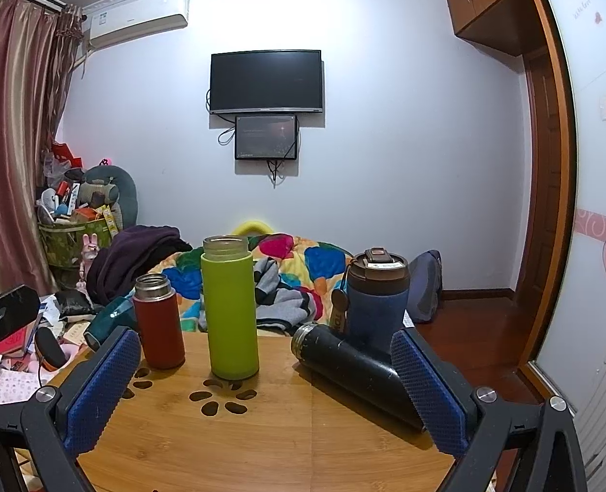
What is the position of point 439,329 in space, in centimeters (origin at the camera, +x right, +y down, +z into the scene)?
(88.0, 51.8, 171.9)

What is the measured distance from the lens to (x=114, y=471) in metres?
0.175

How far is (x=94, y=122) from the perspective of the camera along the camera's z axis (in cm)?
176.9

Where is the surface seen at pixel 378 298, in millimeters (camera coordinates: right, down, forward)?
(90, 61, 342)

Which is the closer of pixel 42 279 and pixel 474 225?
pixel 42 279

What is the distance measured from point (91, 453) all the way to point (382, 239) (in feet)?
6.623

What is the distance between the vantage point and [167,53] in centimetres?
167.7

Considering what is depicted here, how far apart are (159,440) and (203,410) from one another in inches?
2.67

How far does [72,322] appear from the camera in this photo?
0.724m

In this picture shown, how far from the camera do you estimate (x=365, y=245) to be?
2.050 metres

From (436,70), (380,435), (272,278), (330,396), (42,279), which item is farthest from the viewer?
(436,70)

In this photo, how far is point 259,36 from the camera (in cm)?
167.6

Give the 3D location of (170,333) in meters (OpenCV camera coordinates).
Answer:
(-0.170, 0.116, 0.350)

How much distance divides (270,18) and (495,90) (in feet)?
5.849

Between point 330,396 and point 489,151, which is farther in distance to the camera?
point 489,151

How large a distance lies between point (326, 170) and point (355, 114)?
44.0 cm

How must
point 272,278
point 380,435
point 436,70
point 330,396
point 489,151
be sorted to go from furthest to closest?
point 489,151, point 436,70, point 272,278, point 330,396, point 380,435

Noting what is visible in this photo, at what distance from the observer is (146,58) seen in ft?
5.496

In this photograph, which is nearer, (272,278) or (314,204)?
(272,278)

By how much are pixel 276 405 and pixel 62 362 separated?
0.677 m

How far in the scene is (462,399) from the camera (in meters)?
0.071

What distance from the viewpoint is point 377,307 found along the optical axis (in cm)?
34.6

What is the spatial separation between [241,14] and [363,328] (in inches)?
86.76
